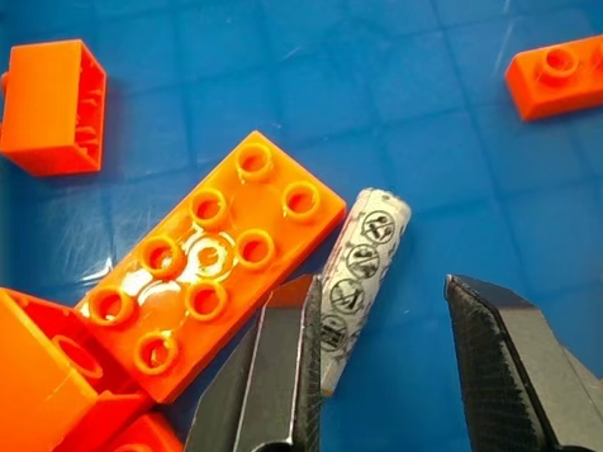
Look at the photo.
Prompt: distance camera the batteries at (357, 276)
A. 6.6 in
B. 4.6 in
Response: B

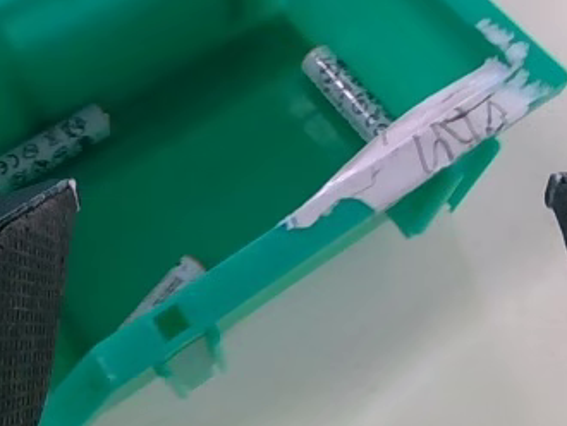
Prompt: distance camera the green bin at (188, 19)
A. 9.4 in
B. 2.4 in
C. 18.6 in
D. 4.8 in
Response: A

